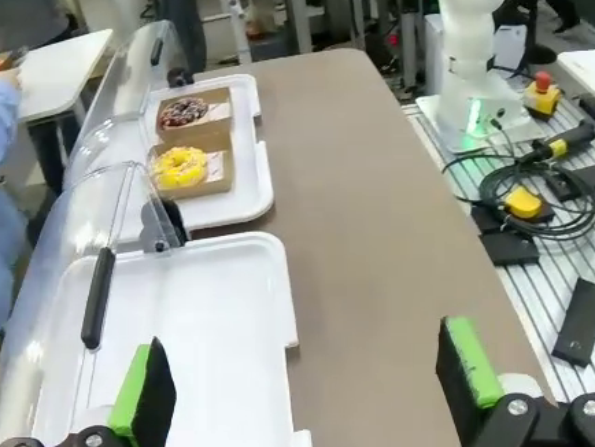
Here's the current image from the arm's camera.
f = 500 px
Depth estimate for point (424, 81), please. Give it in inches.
Roughly 103.8 inches.
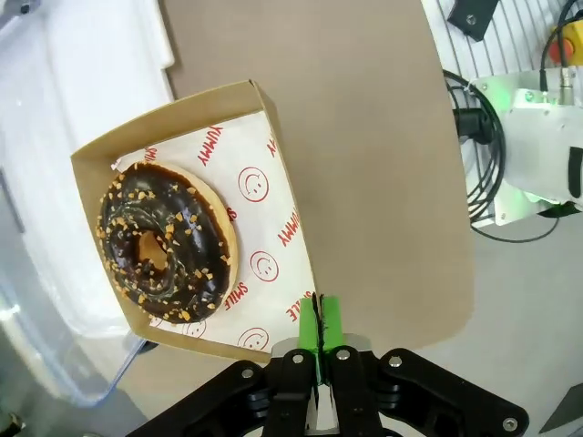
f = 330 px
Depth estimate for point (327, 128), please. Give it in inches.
Roughly 12.3 inches.
